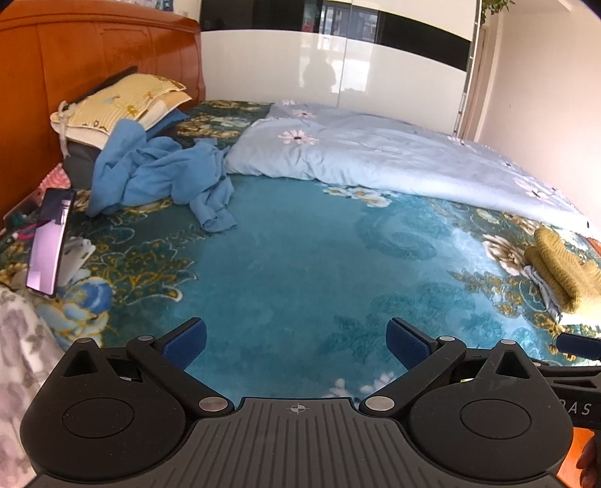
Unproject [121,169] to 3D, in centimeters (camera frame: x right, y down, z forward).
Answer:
(-35.1, -17.5, 46.1)

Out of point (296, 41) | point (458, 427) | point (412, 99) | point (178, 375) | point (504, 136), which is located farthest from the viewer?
point (504, 136)

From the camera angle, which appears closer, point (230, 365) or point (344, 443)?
point (344, 443)

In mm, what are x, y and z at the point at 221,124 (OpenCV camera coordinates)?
(-337, -586, 1110)

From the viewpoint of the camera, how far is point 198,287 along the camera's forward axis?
0.362 meters

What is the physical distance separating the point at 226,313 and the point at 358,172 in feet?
1.649

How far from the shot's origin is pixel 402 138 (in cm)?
100.9

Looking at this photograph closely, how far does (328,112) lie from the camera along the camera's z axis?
4.311ft

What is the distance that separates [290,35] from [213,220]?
178.7 cm

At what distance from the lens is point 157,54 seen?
2.930 ft

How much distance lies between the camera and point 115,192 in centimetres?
45.4

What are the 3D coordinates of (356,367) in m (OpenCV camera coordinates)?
(0.066, 0.123, 0.294)

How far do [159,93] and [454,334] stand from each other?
929mm

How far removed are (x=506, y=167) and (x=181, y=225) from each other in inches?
59.38

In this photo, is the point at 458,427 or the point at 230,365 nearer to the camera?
the point at 458,427

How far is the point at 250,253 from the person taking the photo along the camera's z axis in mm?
436

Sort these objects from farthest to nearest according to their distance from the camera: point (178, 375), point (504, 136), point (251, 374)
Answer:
point (504, 136)
point (251, 374)
point (178, 375)

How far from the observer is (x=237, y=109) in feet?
4.576

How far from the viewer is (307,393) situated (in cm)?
26.4

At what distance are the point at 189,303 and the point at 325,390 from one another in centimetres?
19.8

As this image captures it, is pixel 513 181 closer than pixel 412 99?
Yes

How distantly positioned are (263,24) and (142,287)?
2.001 metres

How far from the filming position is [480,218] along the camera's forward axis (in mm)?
643
